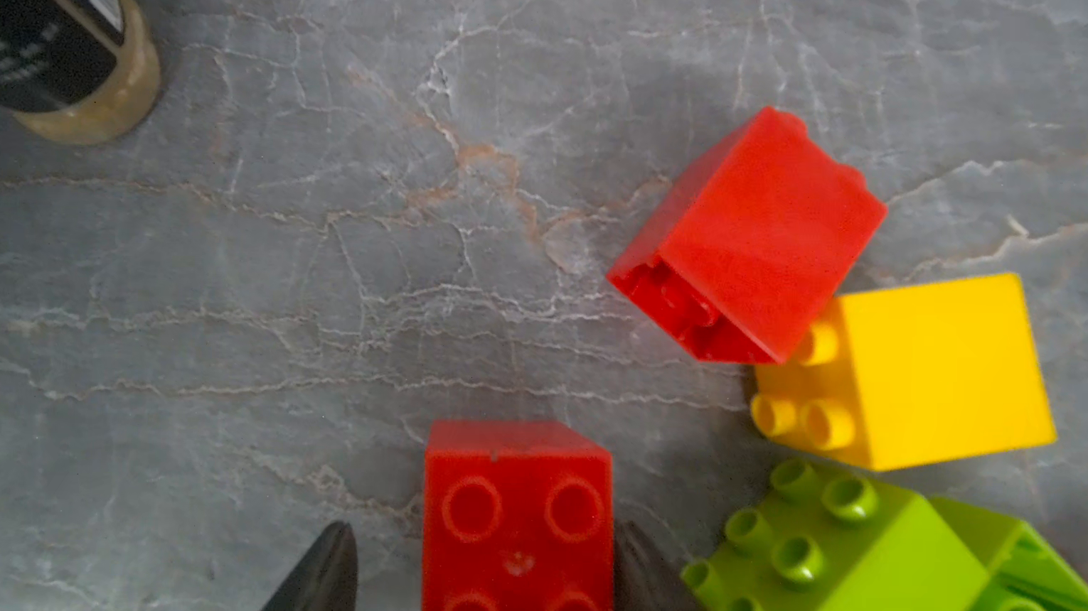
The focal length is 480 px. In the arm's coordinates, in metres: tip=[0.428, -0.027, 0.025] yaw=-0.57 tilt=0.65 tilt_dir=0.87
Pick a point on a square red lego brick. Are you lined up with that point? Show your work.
Square red lego brick: at (517, 544)
Spot straight below the gripper: (475, 556)
Offset right in the picture ~ 0.005 m
Offset up in the picture ~ 0.008 m
Picture right, in the arm's axes = (cos(yaw), sin(yaw)) = (cos(-0.57), sin(-0.57)) = (0.842, -0.540)
Picture up, in the arm's axes = (-sin(yaw), cos(yaw)) = (0.540, 0.842)
Move = offset right * picture right + offset up * picture up = 0.005 * (0.842, -0.540) + 0.008 * (0.540, 0.842) = (0.009, 0.004) m
New position = tip + move = (0.428, -0.027) + (0.009, 0.004) = (0.437, -0.023) m
Distance to move = sqrt(0.009**2 + 0.004**2) = 0.010 m
Lined up (within 0.02 m)? 0.010 < 0.02, so yes
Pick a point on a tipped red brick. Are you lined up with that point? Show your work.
Tipped red brick: at (757, 235)
Spot straight below the gripper: (475, 556)
Offset right in the picture ~ 0.055 m
Offset up in the picture ~ 0.058 m
Picture right, in the arm's axes = (cos(yaw), sin(yaw)) = (cos(-0.57), sin(-0.57)) = (0.842, -0.540)
Picture up, in the arm's axes = (-sin(yaw), cos(yaw)) = (0.540, 0.842)
Move = offset right * picture right + offset up * picture up = 0.055 * (0.842, -0.540) + 0.058 * (0.540, 0.842) = (0.078, 0.019) m
New position = tip + move = (0.428, -0.027) + (0.078, 0.019) = (0.506, -0.008) m
Distance to move = sqrt(0.078**2 + 0.019**2) = 0.080 m
Lined up (within 0.02 m)? 0.080 >= 0.02, so no
